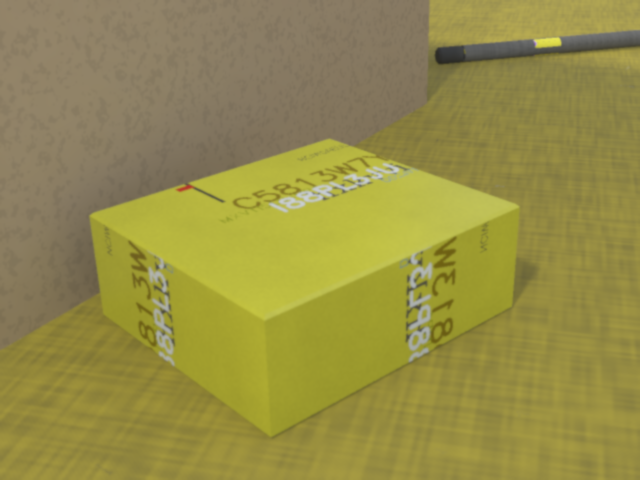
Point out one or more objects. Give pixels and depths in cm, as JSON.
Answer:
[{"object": "box", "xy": [304, 275], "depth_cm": 19.8}]

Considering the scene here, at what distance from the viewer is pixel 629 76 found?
0.442m

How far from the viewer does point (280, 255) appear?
0.207 meters

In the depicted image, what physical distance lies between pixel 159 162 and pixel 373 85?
4.96 inches

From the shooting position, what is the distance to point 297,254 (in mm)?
208

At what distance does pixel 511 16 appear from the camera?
570 mm

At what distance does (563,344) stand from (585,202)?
9.2 cm

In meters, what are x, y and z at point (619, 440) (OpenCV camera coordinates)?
(0.063, 0.042, 0.193)

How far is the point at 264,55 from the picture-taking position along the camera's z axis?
299 mm

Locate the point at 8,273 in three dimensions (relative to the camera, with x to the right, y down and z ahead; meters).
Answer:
(-0.077, 0.008, 0.228)

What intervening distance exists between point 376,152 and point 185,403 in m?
0.171

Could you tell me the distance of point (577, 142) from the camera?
0.360m

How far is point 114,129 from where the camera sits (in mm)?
248

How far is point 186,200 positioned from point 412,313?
0.067 m

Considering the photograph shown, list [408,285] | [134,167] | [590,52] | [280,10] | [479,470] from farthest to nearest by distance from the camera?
[590,52], [280,10], [134,167], [408,285], [479,470]

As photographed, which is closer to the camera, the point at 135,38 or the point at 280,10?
the point at 135,38

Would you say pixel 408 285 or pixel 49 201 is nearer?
pixel 408 285

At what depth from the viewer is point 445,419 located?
20.1 centimetres
